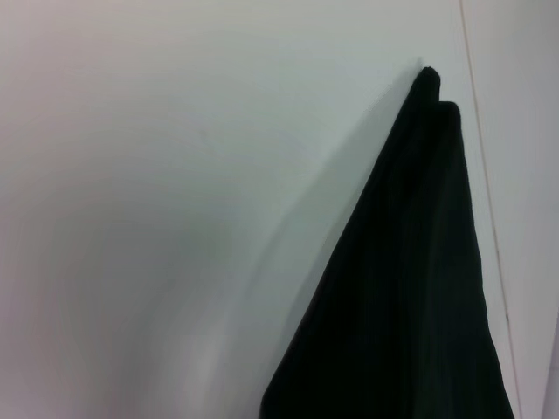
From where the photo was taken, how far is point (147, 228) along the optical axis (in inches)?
5.36

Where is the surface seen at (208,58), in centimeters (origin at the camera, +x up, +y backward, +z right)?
(4.4, -15.2, -1.9)

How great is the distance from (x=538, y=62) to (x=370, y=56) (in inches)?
19.51

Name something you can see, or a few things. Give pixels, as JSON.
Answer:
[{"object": "shirt", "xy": [411, 287]}]

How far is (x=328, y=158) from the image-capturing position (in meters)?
0.218

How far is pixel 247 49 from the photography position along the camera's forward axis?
16.7 centimetres

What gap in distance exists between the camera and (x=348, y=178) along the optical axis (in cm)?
23.5

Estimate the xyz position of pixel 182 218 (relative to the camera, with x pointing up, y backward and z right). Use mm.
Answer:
(-2, -147, -25)

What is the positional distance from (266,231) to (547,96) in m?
0.681

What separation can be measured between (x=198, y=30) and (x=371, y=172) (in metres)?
0.130

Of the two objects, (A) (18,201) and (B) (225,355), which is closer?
(A) (18,201)

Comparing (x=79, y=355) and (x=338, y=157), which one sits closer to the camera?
(x=79, y=355)

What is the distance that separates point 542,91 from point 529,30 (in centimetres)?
12.9

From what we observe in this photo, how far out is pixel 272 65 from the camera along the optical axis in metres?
0.179

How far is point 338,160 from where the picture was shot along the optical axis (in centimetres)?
22.5

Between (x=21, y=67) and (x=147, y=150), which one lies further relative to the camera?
(x=147, y=150)

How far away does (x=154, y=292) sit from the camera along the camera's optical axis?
13.9cm

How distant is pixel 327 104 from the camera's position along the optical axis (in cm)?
21.4
